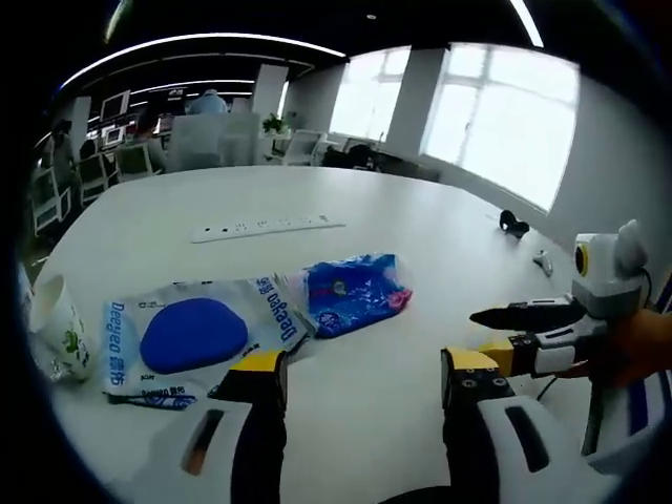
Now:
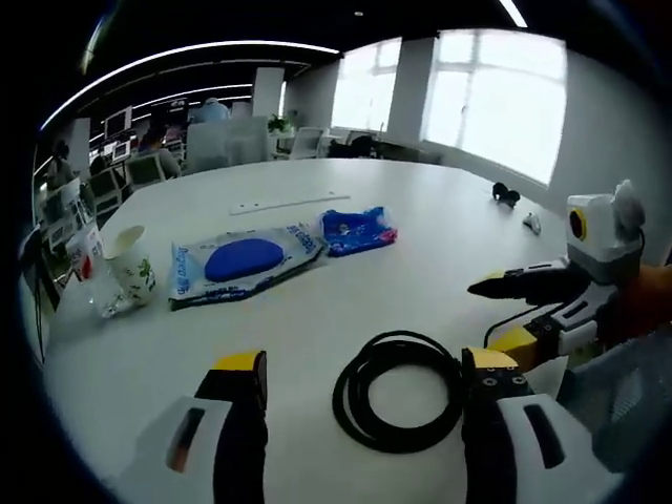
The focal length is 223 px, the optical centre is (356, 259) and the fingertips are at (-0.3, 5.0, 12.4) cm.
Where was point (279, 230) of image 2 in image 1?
[245, 285]
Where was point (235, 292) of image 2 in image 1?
[181, 398]
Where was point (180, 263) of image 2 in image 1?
[112, 332]
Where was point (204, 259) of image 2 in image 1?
[141, 328]
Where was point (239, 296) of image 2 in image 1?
[187, 405]
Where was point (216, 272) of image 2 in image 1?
[155, 358]
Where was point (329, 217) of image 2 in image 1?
[317, 275]
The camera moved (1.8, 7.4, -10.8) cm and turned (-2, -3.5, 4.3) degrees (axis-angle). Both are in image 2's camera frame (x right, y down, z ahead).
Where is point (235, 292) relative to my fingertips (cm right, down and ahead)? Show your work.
Match in image 1: (181, 398)
Lens distortion: too large to triangulate
Depth by eye ≈ 22.4 cm
Right of the camera ≈ -13.7 cm
Down from the camera ≈ 3.7 cm
From the fingertips = (right, down, depth) − fingertips = (-13.7, 3.7, 22.4) − (-0.3, 5.0, 12.4) = (-13.4, -1.3, 10.0) cm
Would the fingertips close on that exact spot? no
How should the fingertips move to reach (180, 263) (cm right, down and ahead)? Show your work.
Match in image 1: (112, 332)
Lens distortion: too large to triangulate
Depth by eye ≈ 22.3 cm
Right of the camera ≈ -23.0 cm
Down from the camera ≈ 0.5 cm
From the fingertips = (right, down, depth) − fingertips = (-23.0, 0.5, 22.3) − (-0.3, 5.0, 12.4) = (-22.7, -4.5, 9.9) cm
Would the fingertips close on that exact spot? no
